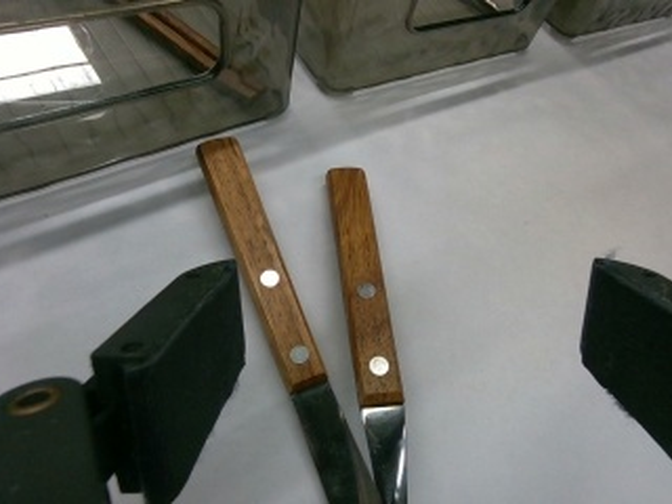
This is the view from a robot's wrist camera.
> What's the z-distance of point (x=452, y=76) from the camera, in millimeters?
248 mm
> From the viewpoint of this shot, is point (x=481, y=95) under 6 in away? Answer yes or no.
no
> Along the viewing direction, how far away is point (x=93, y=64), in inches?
8.0 in
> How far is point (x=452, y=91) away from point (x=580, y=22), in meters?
0.119 m
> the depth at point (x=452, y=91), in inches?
9.5 in
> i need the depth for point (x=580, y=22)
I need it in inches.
11.0 in
